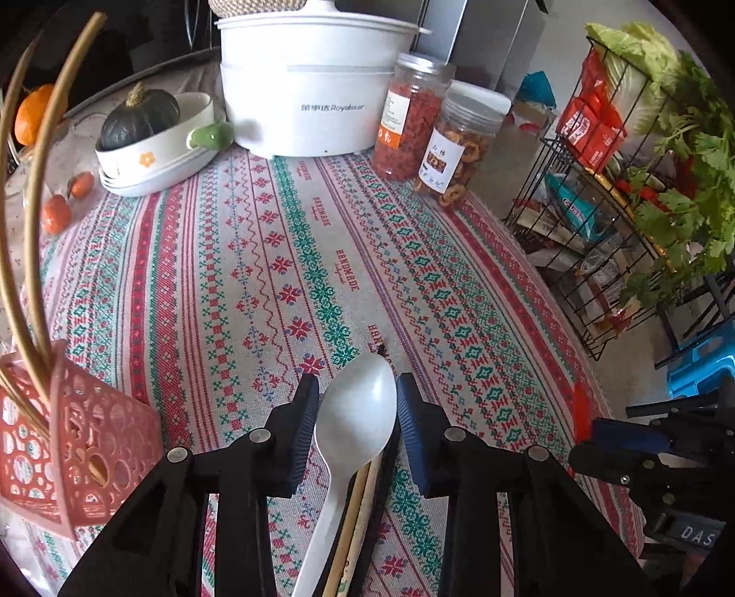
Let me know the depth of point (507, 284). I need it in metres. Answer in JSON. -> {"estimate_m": 0.243}
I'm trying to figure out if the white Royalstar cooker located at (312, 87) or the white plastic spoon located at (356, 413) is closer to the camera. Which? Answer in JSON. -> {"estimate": "white plastic spoon"}
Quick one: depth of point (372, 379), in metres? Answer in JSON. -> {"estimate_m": 0.126}
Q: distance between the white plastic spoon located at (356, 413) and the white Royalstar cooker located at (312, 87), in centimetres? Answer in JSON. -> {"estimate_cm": 27.4}
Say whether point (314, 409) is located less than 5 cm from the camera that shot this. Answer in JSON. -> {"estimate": false}
